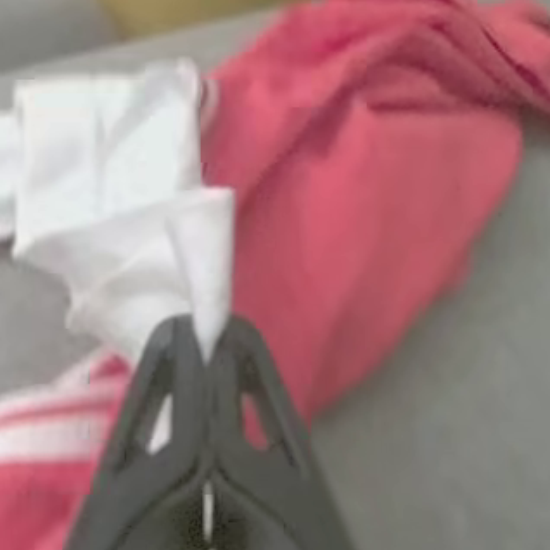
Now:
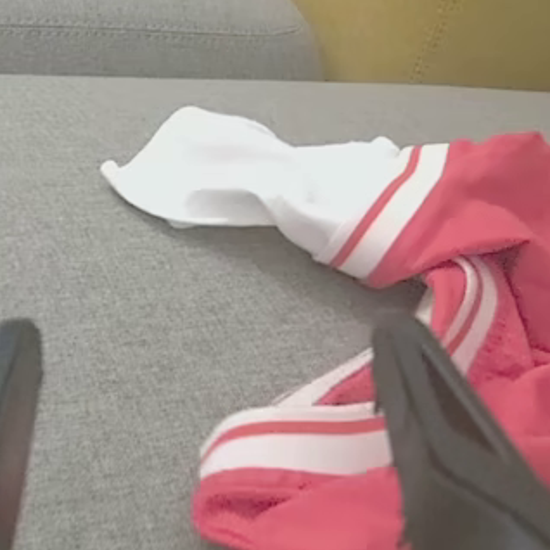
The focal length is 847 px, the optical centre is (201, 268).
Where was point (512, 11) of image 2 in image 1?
out of view
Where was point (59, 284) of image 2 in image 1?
out of view
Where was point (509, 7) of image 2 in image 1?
out of view
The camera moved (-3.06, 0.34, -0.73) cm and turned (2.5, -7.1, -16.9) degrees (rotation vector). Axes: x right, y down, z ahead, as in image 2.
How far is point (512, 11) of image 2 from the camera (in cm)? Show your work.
Same point in image 1: out of view, so can't triangulate
Depth by eye ≈ 66.4 cm
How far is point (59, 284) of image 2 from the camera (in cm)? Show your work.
Same point in image 1: out of view, so can't triangulate
Depth by eye ≈ 26.8 cm
